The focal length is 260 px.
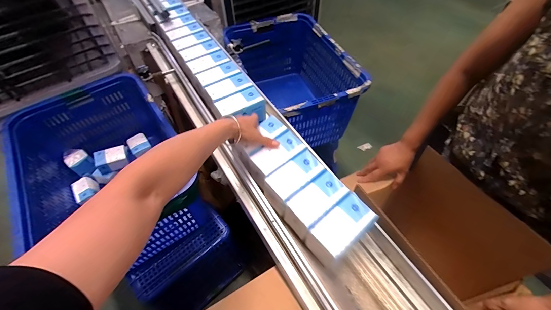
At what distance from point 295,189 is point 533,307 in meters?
0.48

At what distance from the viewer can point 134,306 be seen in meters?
1.12

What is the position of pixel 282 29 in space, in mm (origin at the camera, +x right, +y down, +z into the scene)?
(37, -708, 1452)

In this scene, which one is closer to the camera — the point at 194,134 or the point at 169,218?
the point at 194,134

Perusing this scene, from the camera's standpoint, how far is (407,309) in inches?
17.98

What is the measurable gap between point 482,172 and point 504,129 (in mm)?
100

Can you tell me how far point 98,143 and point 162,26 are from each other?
0.68m

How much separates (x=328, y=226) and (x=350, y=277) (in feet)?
0.39

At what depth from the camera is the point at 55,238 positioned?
23.4 cm

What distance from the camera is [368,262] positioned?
50.5cm

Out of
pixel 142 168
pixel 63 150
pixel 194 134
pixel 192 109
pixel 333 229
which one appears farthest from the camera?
pixel 63 150

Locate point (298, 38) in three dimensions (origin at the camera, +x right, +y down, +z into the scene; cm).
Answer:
(13.8, -68.9, 151.7)

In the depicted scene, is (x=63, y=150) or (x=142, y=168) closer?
(x=142, y=168)

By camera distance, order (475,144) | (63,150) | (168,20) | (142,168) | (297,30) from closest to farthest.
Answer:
(142,168)
(475,144)
(168,20)
(63,150)
(297,30)

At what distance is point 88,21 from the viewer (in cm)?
110.2

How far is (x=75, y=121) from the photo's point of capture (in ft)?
3.64

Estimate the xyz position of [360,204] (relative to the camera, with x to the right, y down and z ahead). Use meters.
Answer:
(0.161, 0.094, 0.486)

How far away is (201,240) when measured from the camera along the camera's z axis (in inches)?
41.11

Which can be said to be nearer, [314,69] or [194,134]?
[194,134]

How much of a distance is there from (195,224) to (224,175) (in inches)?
18.24

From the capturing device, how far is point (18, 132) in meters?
0.96

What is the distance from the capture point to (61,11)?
1.02 metres

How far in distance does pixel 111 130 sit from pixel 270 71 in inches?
37.27
